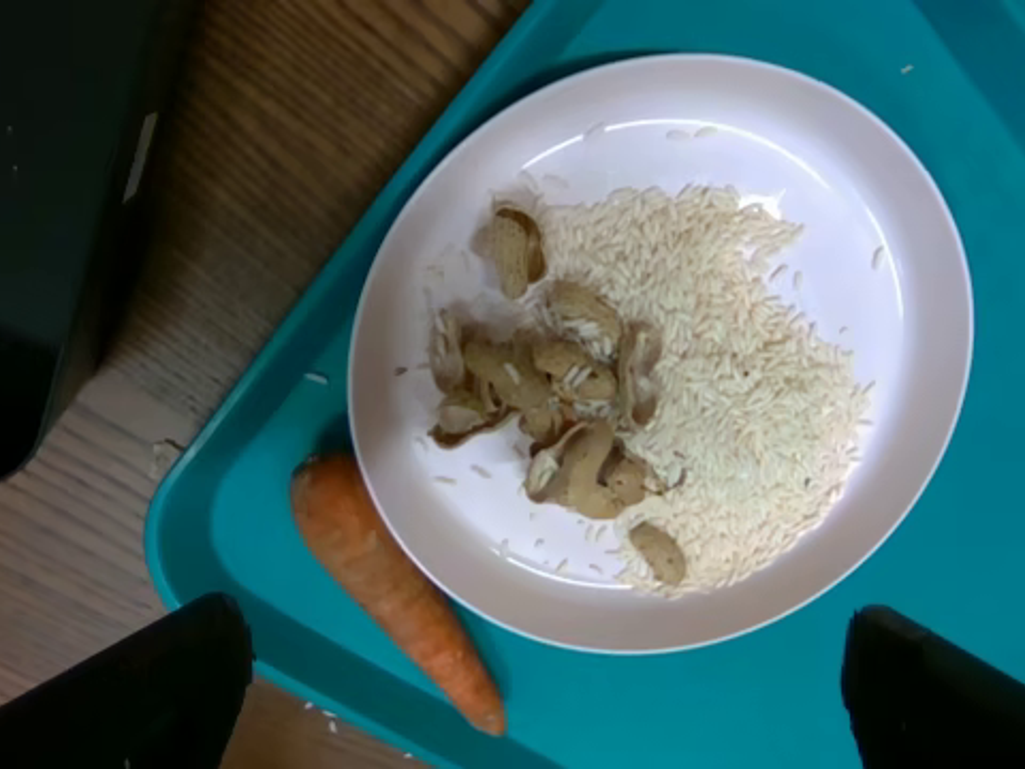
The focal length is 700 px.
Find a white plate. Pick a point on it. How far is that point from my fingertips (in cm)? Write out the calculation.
Where the fingertips would meet: pixel (544, 631), depth ~ 9.5 cm
White plate: pixel (601, 135), depth ~ 19.1 cm
Ahead = object depth - fingertip depth = 19.1 - 9.5 = 9.6 cm
Right of the fingertips ~ 1.5 cm
Down from the fingertips ~ -10.3 cm
Straight-line distance = sqrt(ahead**2 + right**2 + down**2) = sqrt(9.6**2 + 1.5**2 + (-10.3)**2) = 14.2 cm
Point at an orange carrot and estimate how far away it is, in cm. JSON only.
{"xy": [344, 532], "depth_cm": 20.0}
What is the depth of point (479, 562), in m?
0.229
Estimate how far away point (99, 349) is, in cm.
19.8
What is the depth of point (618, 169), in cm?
19.5
